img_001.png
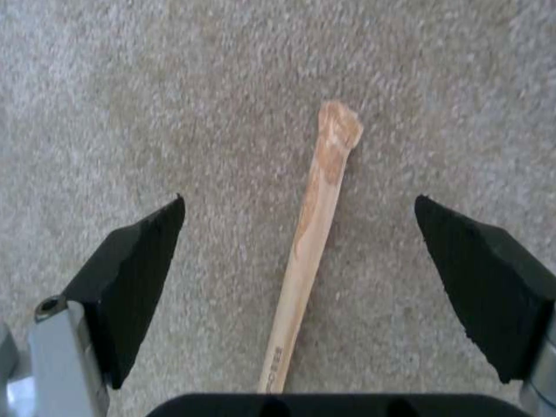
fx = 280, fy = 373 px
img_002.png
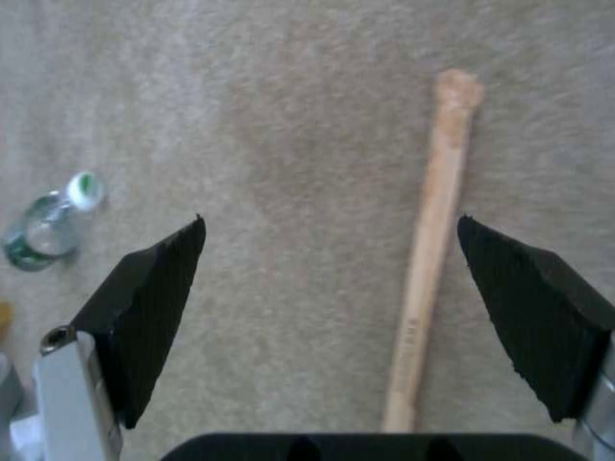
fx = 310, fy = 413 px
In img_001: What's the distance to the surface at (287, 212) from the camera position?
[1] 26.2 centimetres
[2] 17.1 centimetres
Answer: [2] 17.1 centimetres
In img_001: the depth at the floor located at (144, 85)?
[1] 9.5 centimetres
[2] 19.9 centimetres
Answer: [2] 19.9 centimetres
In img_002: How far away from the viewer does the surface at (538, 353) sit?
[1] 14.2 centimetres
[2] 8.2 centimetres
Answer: [2] 8.2 centimetres
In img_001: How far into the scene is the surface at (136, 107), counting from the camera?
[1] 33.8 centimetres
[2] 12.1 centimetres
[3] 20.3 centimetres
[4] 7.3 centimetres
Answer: [3] 20.3 centimetres
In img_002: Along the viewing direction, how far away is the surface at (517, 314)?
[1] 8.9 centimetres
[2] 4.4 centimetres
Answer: [1] 8.9 centimetres
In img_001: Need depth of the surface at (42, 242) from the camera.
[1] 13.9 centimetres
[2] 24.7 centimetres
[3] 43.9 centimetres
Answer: [2] 24.7 centimetres
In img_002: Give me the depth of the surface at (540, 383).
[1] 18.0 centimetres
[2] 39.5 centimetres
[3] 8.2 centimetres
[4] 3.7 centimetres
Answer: [3] 8.2 centimetres
